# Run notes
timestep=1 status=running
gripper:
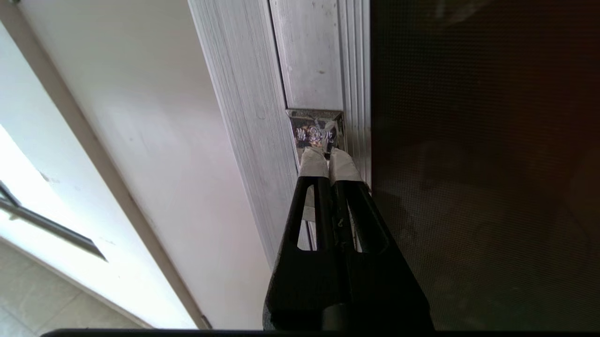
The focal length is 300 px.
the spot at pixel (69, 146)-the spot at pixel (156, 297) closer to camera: The spot at pixel (69, 146).
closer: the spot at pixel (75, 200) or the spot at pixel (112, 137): The spot at pixel (112, 137).
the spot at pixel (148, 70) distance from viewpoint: 19 inches.
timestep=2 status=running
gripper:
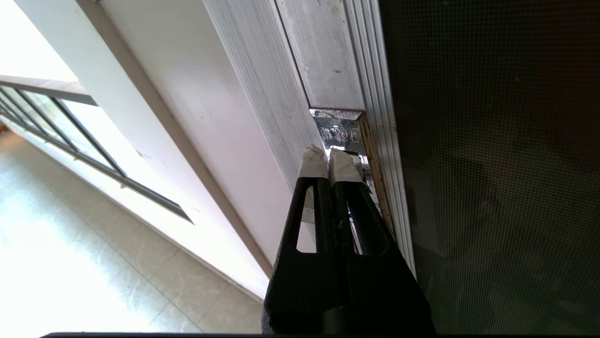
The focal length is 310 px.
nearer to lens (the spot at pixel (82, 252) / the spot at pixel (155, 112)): The spot at pixel (155, 112).
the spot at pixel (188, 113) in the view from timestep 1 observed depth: 20 inches.
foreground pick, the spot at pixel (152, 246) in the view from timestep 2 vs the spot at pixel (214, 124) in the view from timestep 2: The spot at pixel (214, 124) in the view from timestep 2.
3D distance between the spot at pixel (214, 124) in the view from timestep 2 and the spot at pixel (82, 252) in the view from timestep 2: 101 inches.
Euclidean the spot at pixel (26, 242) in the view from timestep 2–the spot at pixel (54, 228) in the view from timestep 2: 11 inches.
